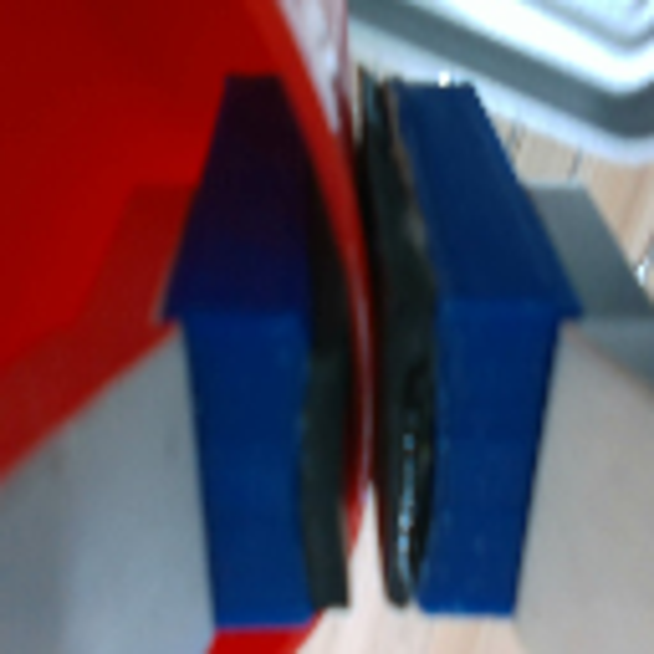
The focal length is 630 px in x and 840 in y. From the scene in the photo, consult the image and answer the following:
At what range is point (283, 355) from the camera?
6.3 cm

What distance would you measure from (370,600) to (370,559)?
0.020 metres

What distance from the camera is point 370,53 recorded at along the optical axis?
0.932 feet

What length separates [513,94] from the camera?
0.289 metres

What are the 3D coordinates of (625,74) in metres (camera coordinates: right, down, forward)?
(0.134, -0.085, 0.287)

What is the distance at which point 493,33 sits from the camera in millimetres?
278

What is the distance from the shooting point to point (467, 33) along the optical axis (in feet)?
0.912

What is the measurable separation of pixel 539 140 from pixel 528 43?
0.115ft

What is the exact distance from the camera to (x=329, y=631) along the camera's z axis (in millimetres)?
434

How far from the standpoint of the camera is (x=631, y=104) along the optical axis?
0.293 meters

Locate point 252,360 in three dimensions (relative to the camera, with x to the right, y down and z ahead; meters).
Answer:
(-0.007, 0.003, 0.063)

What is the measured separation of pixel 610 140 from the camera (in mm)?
299

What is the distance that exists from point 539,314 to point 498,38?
0.802 feet

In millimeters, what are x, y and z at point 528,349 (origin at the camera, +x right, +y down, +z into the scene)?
(20, 2, 62)

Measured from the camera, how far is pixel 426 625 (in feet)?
1.427
